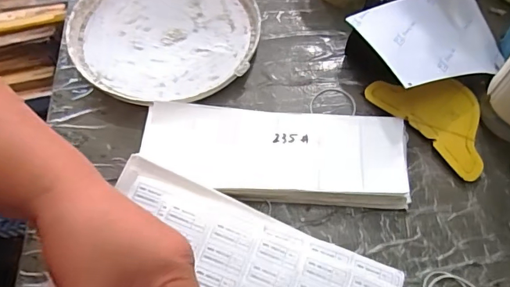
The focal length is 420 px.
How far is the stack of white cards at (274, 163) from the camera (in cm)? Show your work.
Endpoints: (139, 147), (407, 165)
Actual size ≈ 26.9 cm
Apparent size = √((407 - 139)² + (165 - 147)²) = 269 px
Distance from the camera = focal length · actual size / apparent size = 420 · 26.9 / 269 = 42.0 cm
